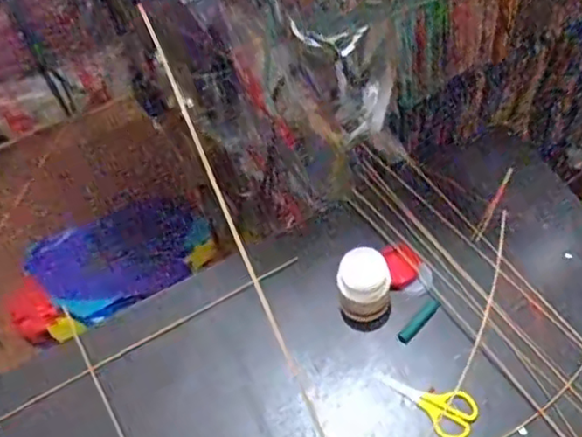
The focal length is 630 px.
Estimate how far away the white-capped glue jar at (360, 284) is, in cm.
69.9
